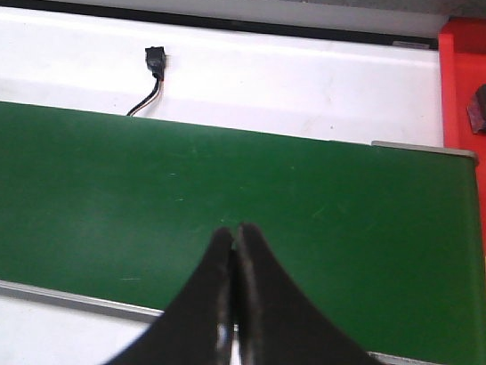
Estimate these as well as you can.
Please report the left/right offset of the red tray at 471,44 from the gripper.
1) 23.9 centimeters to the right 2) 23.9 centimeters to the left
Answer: 1
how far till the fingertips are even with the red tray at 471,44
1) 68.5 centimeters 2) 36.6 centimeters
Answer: 2
